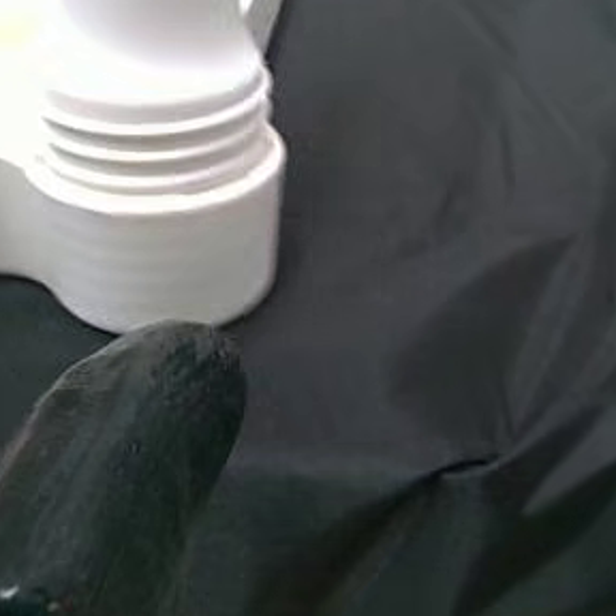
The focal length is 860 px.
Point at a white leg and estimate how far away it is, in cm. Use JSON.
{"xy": [159, 167], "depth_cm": 20.0}
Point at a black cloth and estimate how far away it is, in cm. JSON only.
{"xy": [445, 392], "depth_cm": 22.1}
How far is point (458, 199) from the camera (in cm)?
29.6
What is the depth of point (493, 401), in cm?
22.1
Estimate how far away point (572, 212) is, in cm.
29.3
